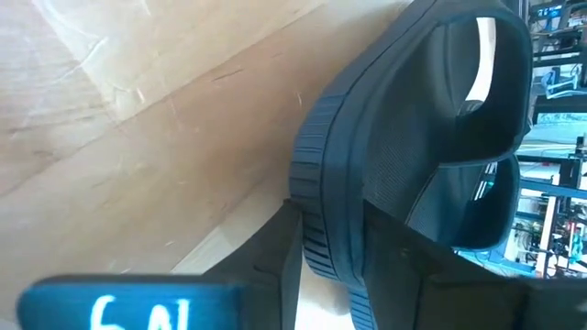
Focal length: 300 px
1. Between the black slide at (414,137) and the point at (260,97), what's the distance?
About 11.5 cm
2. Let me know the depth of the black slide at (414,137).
About 19.0 cm
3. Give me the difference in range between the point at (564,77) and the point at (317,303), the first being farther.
About 430.1 cm
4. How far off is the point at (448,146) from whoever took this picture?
About 22.2 cm
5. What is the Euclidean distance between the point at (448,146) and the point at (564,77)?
About 597.7 cm
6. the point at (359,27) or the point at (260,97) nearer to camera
The point at (260,97)
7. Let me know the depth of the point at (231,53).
About 10.8 cm
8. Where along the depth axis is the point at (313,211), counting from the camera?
About 9.9 cm
